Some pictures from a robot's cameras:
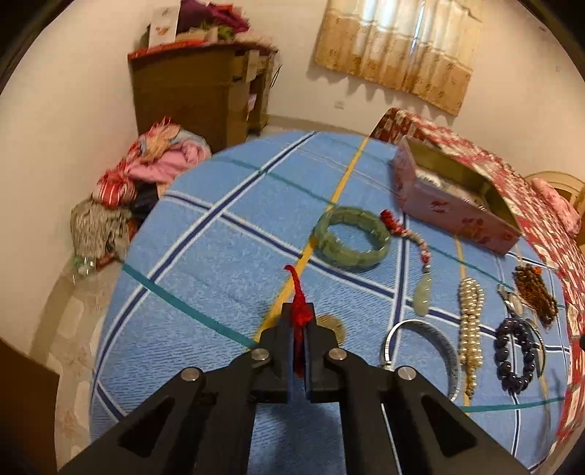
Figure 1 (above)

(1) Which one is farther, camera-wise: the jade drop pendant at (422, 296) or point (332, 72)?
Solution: Point (332, 72)
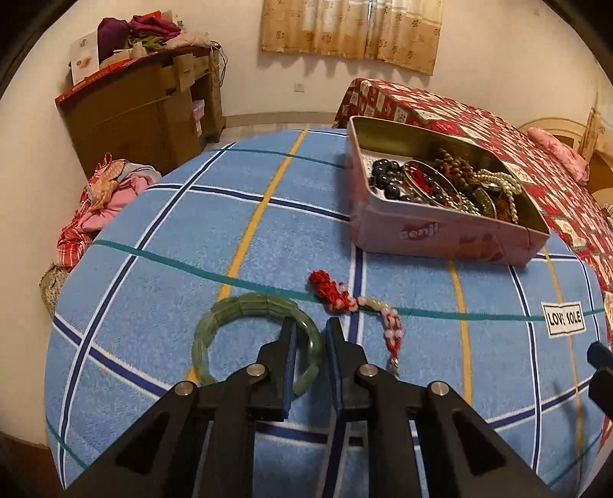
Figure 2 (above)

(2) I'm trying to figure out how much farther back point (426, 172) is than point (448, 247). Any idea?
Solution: 2.3 inches
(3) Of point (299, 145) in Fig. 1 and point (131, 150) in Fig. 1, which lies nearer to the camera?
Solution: Point (299, 145) in Fig. 1
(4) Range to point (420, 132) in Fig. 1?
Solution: 29.3 inches
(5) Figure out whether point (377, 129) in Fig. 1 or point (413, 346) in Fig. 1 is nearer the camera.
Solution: Point (413, 346) in Fig. 1
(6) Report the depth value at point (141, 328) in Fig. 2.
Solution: 4.3 inches
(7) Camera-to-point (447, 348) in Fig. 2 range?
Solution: 4.8 inches
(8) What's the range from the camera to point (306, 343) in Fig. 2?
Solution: 4.8 inches
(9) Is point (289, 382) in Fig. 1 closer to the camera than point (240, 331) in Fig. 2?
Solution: Yep
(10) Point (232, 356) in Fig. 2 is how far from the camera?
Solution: 4.4 inches
